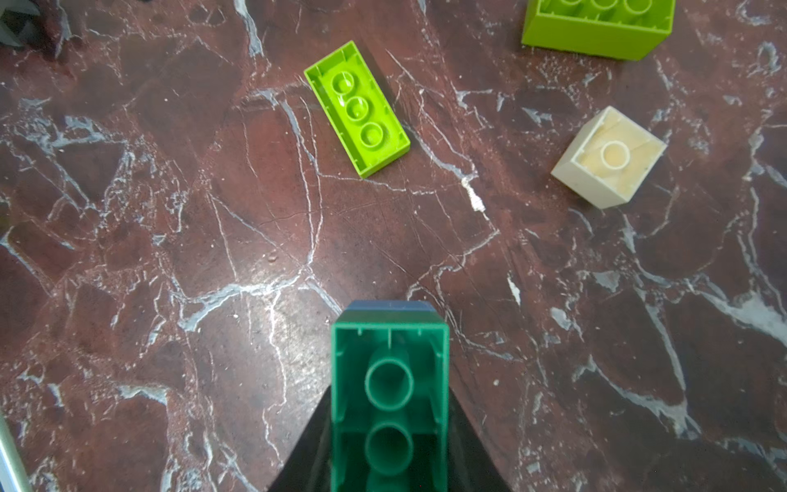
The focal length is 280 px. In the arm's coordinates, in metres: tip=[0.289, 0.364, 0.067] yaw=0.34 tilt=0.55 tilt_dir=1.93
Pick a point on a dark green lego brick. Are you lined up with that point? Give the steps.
Dark green lego brick: pixel (390, 340)
Spot straight below the gripper: (388, 399)
Error right in the picture: about 0.001 m
Error up in the picture: about 0.023 m
Picture right, in the arm's axes = (cos(yaw), sin(yaw)) = (cos(0.34), sin(0.34)) = (0.943, 0.333)
Picture up, in the arm's axes = (-sin(yaw), cos(yaw)) = (-0.333, 0.943)
Move = error right * picture right + error up * picture up = 0.001 * (0.943, 0.333) + 0.023 * (-0.333, 0.943) = (-0.007, 0.022) m
New position = tip + move = (0.289, 0.364) + (-0.007, 0.022) = (0.282, 0.386) m
Distance to move = sqrt((-0.007)^2 + 0.022^2) = 0.023 m
Lined up (within 0.02 m)? 0.023 >= 0.02, so no
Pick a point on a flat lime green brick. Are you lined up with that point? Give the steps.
Flat lime green brick: pixel (358, 109)
Spot straight below the gripper: (388, 399)
Error right in the picture: about -0.018 m
Error up in the picture: about 0.125 m
Picture right, in the arm's axes = (cos(yaw), sin(yaw)) = (cos(0.34), sin(0.34)) = (0.943, 0.333)
Picture up, in the arm's axes = (-sin(yaw), cos(yaw)) = (-0.333, 0.943)
Move = error right * picture right + error up * picture up = -0.018 * (0.943, 0.333) + 0.125 * (-0.333, 0.943) = (-0.059, 0.112) m
New position = tip + move = (0.289, 0.364) + (-0.059, 0.112) = (0.230, 0.476) m
Distance to move = sqrt((-0.059)^2 + 0.112^2) = 0.127 m
Lined up (within 0.02 m)? 0.127 >= 0.02, so no
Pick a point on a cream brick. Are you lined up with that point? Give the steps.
Cream brick: pixel (609, 157)
Spot straight below the gripper: (388, 399)
Error right in the picture: about 0.105 m
Error up in the picture: about 0.092 m
Picture right, in the arm's axes = (cos(yaw), sin(yaw)) = (cos(0.34), sin(0.34)) = (0.943, 0.333)
Picture up, in the arm's axes = (-sin(yaw), cos(yaw)) = (-0.333, 0.943)
Move = error right * picture right + error up * picture up = 0.105 * (0.943, 0.333) + 0.092 * (-0.333, 0.943) = (0.068, 0.122) m
New position = tip + move = (0.289, 0.364) + (0.068, 0.122) = (0.357, 0.486) m
Distance to move = sqrt(0.068^2 + 0.122^2) = 0.140 m
Lined up (within 0.02 m)? 0.140 >= 0.02, so no
